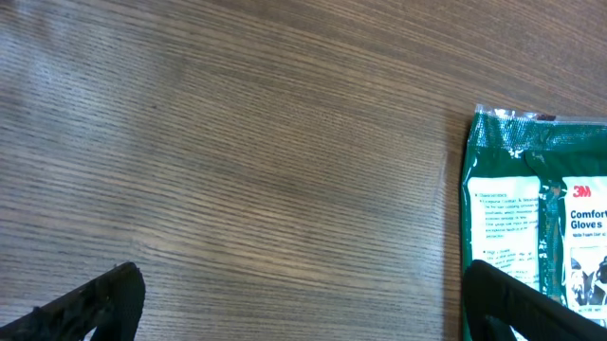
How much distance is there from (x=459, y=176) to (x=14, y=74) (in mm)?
250

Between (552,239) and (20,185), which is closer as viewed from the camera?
(20,185)

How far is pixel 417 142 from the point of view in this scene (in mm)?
195

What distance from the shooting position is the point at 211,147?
16.4 centimetres

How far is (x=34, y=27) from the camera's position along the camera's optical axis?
14.5 centimetres

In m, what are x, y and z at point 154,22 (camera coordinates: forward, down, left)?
(0.158, -0.077, 0.078)

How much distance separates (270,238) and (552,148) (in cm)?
20.0

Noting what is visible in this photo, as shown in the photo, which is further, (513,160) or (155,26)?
(513,160)

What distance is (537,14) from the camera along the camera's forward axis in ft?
0.719

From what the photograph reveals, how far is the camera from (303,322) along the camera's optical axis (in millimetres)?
176

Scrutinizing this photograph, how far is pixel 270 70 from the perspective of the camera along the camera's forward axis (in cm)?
17.2

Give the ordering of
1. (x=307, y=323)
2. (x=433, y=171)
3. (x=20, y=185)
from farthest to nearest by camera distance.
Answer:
(x=433, y=171) > (x=307, y=323) > (x=20, y=185)

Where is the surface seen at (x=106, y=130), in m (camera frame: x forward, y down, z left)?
(0.152, -0.020, 0.099)

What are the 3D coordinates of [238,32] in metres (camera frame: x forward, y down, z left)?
(0.168, -0.076, 0.036)

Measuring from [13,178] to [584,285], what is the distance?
34.0 centimetres

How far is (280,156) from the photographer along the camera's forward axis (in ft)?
0.568

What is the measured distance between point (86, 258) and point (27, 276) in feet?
0.082

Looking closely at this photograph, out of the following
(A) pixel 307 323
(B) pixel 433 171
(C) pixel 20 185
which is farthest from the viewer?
(B) pixel 433 171

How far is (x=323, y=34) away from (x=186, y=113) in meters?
0.091

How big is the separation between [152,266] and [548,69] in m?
0.278

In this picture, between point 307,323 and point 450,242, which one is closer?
point 307,323

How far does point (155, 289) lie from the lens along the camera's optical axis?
9.3cm

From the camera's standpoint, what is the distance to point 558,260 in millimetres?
203
